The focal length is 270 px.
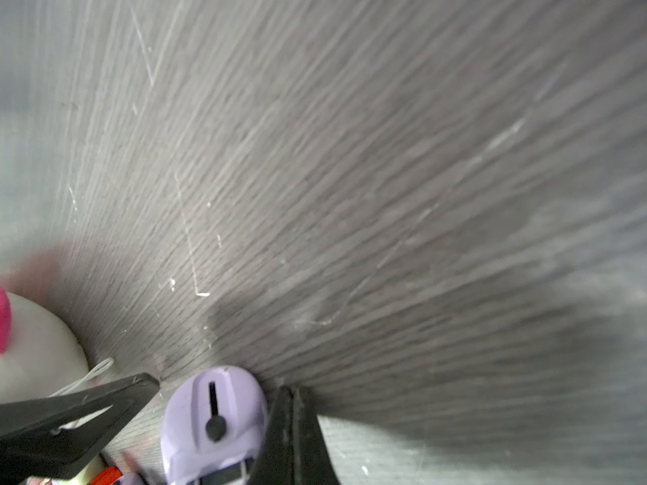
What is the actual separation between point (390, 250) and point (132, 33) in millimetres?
93

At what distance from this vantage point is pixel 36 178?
0.14 meters

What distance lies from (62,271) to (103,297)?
0.05m

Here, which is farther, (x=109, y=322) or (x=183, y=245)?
(x=109, y=322)

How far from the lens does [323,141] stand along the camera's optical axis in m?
0.06

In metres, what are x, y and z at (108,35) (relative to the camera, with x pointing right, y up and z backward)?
(-0.067, 0.061, -0.079)

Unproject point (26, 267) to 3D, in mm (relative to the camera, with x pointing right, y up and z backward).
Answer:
(-246, -19, -202)

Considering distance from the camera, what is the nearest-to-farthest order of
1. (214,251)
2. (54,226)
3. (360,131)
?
(360,131)
(214,251)
(54,226)

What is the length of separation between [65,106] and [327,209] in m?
0.12

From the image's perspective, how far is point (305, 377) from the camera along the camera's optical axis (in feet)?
0.30

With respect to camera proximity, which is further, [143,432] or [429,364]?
[143,432]

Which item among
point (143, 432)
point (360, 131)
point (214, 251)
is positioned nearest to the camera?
point (360, 131)

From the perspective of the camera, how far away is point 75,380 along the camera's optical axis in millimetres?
167

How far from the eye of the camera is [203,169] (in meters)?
0.08

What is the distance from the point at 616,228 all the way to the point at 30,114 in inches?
8.09

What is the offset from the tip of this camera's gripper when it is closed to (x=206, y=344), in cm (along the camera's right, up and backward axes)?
(-4.3, 1.0, -1.9)

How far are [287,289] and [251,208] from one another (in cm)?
2.5

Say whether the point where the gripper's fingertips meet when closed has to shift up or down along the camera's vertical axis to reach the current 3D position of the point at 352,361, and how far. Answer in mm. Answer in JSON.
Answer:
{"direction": "up", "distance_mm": 19}

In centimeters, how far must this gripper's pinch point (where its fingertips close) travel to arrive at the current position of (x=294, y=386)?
0.4

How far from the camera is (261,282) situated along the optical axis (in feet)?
0.28

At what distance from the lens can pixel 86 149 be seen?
105 mm

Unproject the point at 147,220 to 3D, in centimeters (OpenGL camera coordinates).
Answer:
(-7.0, 0.8, -10.2)

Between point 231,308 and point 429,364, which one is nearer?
point 429,364

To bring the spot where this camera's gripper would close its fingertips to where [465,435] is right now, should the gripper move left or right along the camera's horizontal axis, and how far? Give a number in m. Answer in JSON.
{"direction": "right", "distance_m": 0.044}

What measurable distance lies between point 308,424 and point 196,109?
89 millimetres

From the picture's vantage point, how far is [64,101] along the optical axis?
10.1 centimetres

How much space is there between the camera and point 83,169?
11.2 centimetres
